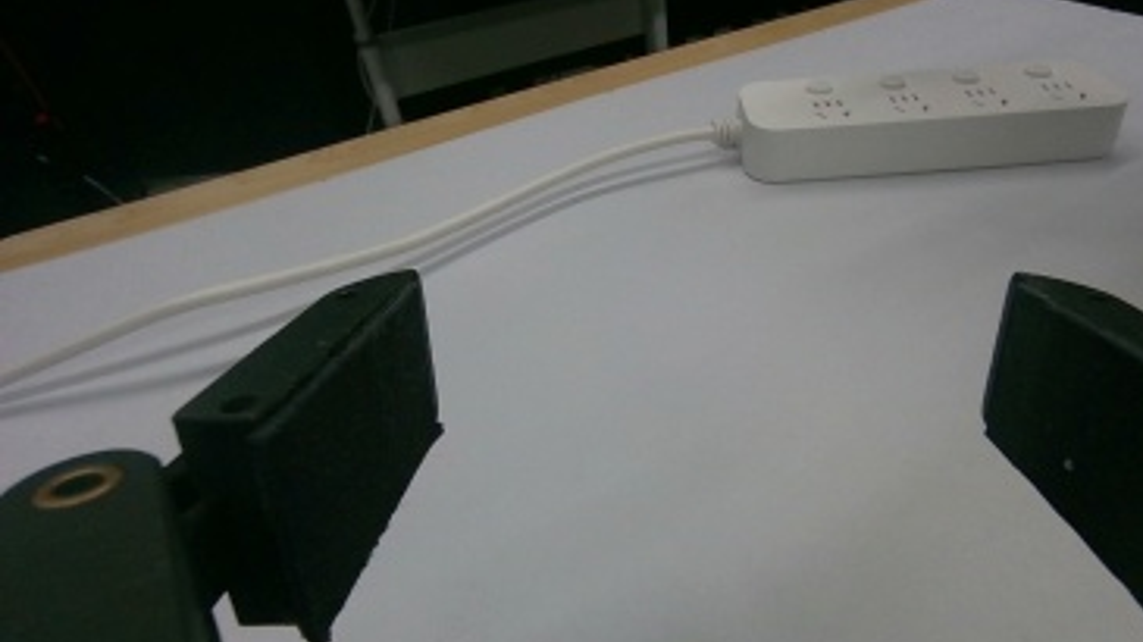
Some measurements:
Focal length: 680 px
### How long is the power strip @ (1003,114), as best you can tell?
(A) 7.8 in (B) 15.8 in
(A)

